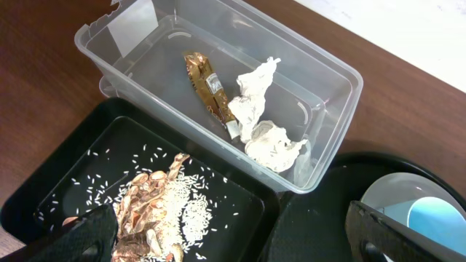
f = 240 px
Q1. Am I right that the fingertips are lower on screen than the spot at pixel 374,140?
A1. yes

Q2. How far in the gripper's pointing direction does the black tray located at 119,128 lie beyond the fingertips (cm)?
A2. 23.2

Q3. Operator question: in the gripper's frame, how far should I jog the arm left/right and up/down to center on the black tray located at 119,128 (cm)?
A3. left by 16.2 and down by 7.2

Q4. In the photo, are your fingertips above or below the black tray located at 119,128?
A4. below

